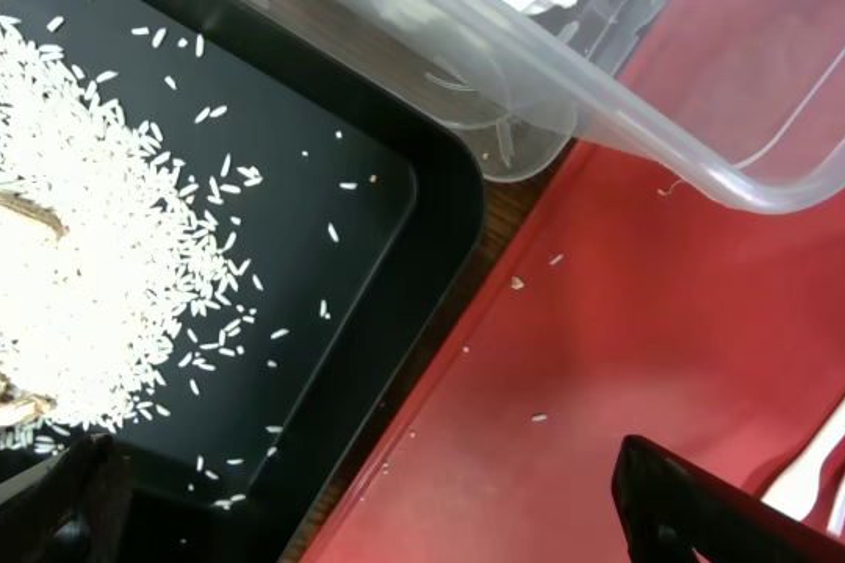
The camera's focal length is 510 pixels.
- For the white spoon at 794,491, what's the left/right correction for the gripper?
- 22.0 cm to the right
- The white spoon at 794,491: still ahead of the fingertips after they advance 6 cm in the direction they face?
- yes
- Along the gripper frame's vertical axis, how far is the white spoon at 794,491 from where the gripper points?
- 14.0 cm down
